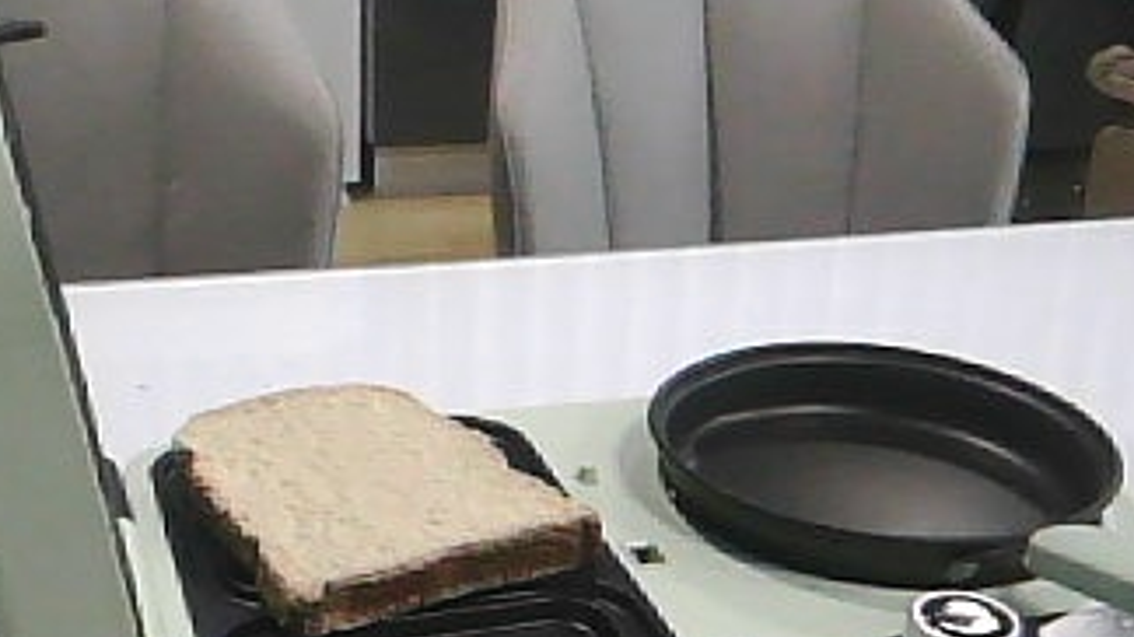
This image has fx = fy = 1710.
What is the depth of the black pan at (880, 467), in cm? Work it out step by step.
True size ≈ 16.7 cm
Edges: (659, 463), (1121, 463)
Apparent size = 1121 - 659 = 462 px
Depth = focal length * true size / apparent size = 1710 * 16.7 / 462 = 61.8 cm
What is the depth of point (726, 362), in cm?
66.4
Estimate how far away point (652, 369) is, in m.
0.853
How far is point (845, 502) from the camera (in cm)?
60.9
